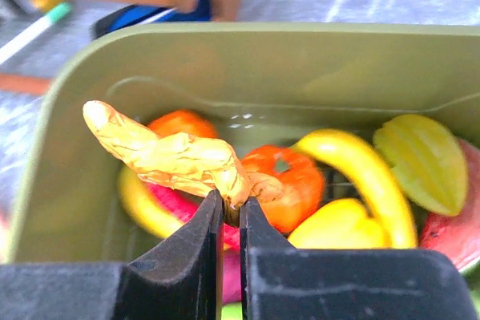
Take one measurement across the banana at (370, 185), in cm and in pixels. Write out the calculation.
Physical size: about 12.3 cm
Edge pixels: (316, 130), (416, 232)
Size in the image = sqrt((416 - 316)^2 + (232 - 130)^2) = 143 px
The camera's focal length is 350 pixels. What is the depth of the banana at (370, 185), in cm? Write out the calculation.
Depth = focal length * physical size / size in the image = 350 * 12.3 / 143 = 30.1 cm
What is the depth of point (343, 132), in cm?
32.2
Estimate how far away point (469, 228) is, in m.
0.286
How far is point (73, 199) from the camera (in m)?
0.265
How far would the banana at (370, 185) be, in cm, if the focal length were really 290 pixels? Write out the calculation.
Depth = focal length * physical size / size in the image = 290 * 12.3 / 143 = 24.9 cm
